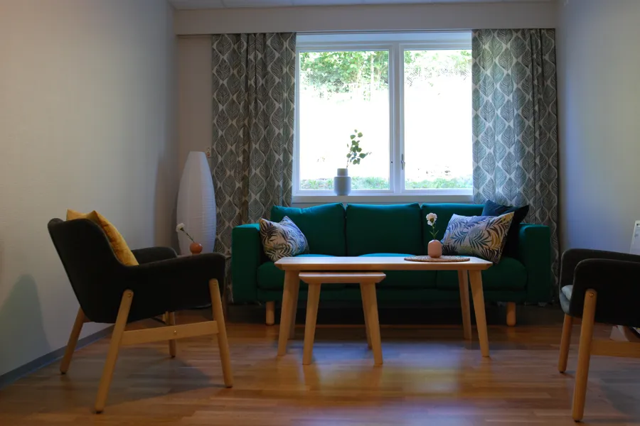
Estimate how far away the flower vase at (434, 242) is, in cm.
318.0
